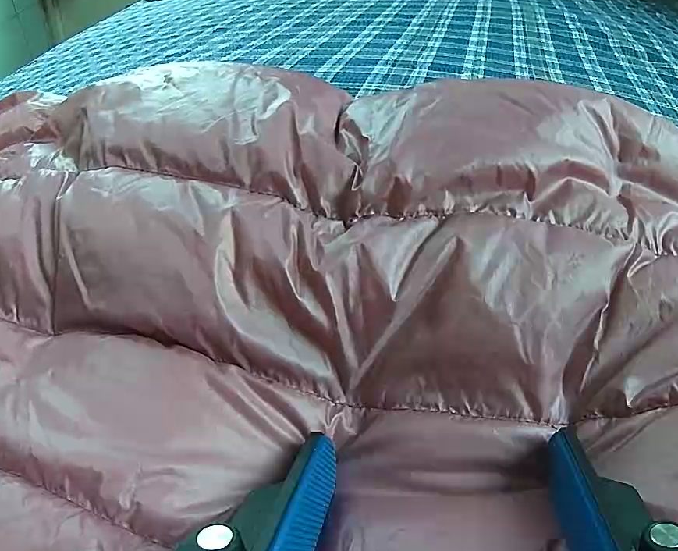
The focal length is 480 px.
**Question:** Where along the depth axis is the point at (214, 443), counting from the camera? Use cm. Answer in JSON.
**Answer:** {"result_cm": 11.7}

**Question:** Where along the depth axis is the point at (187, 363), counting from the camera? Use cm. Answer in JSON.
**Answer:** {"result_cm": 13.3}

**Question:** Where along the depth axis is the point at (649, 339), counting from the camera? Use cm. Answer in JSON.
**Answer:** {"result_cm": 11.6}

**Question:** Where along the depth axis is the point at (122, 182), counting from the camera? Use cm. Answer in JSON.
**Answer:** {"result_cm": 15.9}

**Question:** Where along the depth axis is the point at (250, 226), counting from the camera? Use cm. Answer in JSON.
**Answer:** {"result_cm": 13.9}

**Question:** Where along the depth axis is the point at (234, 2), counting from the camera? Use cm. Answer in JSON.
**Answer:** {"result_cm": 63.5}

